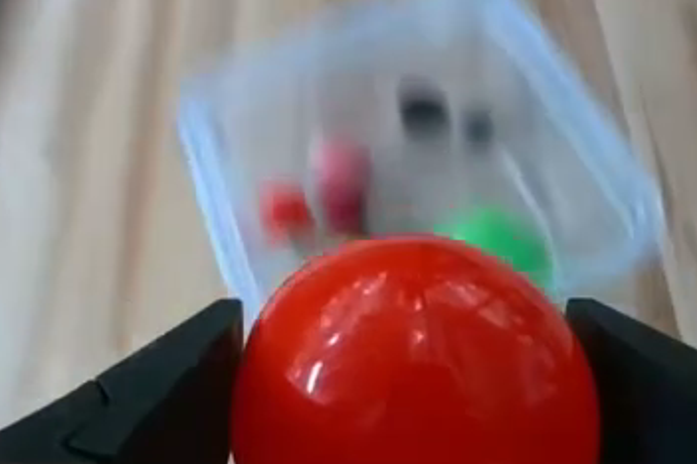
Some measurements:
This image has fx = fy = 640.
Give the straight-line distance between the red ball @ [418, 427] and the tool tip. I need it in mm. Around 29 mm.
